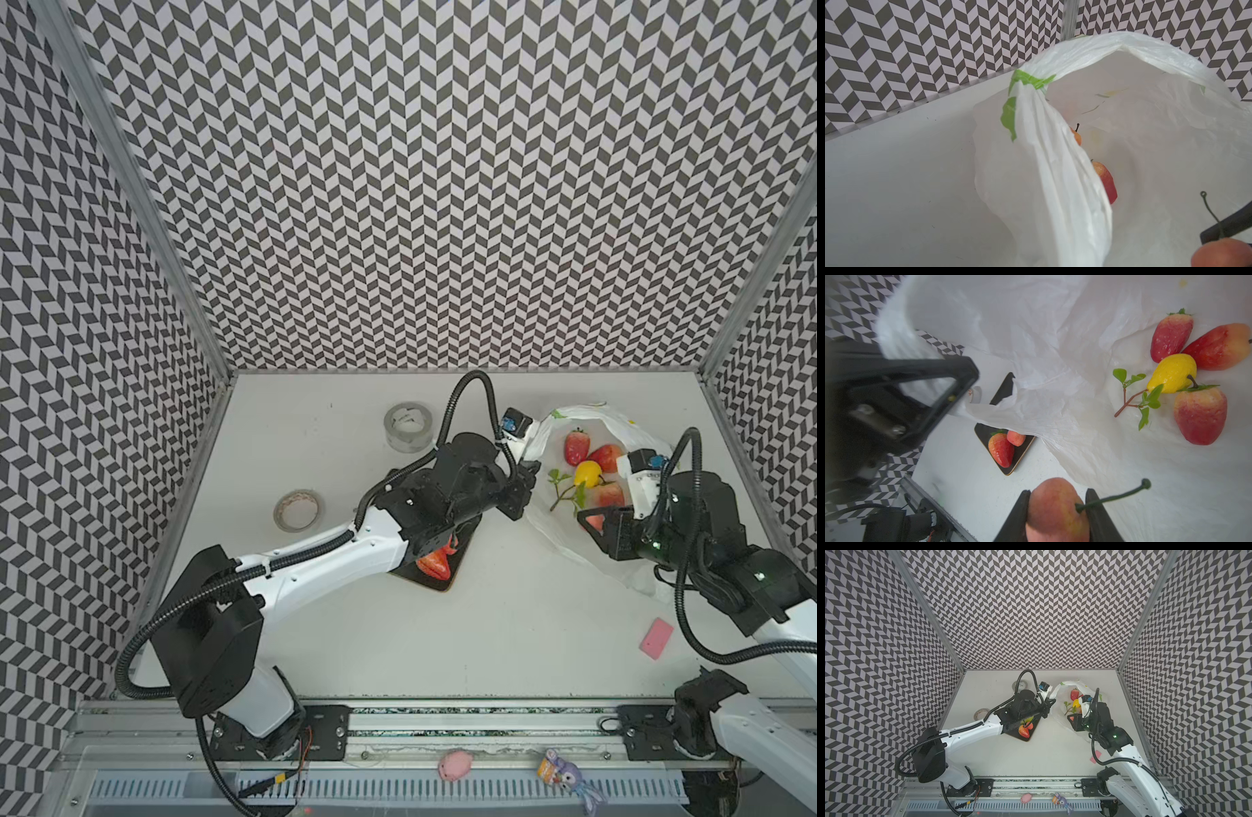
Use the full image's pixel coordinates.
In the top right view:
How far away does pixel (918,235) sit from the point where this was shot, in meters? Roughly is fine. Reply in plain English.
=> Pixel (918,235) has a depth from the camera of 0.33 meters.
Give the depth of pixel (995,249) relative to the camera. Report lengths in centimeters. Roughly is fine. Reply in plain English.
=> In this image, the depth of pixel (995,249) is roughly 31 centimeters.
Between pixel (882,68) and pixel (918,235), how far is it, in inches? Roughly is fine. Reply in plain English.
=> Taking depth into account, pixel (918,235) and pixel (882,68) are 11 inches apart.
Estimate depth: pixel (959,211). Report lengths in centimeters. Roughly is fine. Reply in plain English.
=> From the lens, pixel (959,211) is about 34 centimeters away.
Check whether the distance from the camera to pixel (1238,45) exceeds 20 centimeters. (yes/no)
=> Yes
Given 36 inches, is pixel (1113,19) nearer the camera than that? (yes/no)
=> Yes
